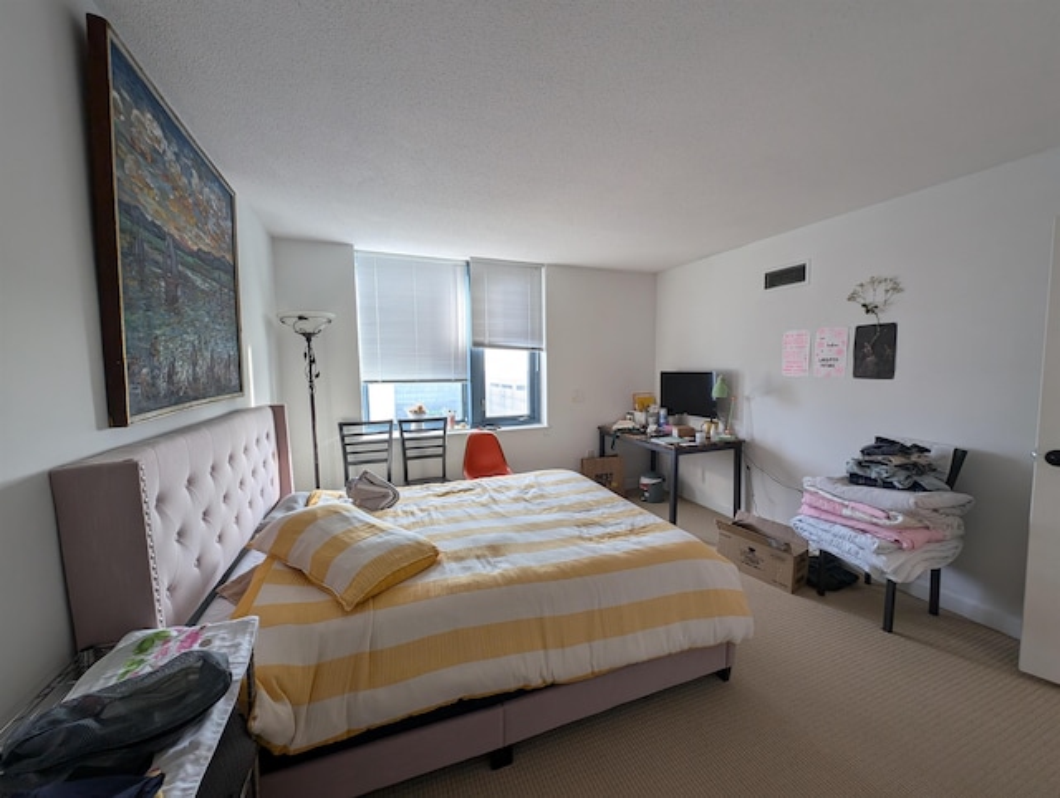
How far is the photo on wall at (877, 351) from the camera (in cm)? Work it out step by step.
Endpoints: (874, 323), (874, 379)
Physical size ≈ 36.7 cm
Apparent size = 379 − 323 = 56 px
Focal length ≈ 410 px
Depth = focal length × physical size ÷ apparent size = 410 × 36.7 ÷ 56 = 268.7 cm
